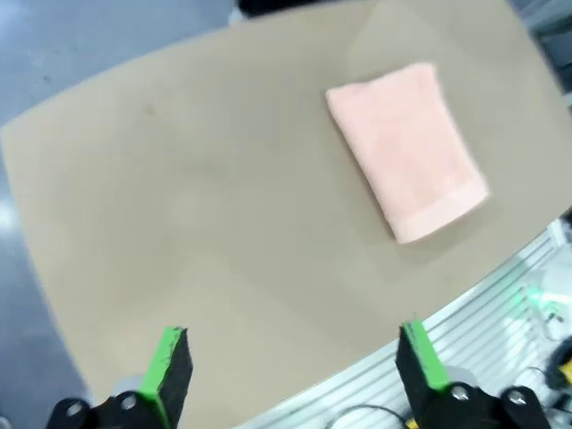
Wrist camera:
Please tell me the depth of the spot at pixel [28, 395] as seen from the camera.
1193 millimetres
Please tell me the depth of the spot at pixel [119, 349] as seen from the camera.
483 millimetres
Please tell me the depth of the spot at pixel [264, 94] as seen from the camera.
587 millimetres
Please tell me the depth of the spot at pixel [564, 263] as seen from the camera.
825 millimetres
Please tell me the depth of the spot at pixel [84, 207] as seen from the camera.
504 millimetres
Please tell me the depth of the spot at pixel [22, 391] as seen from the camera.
1189 millimetres
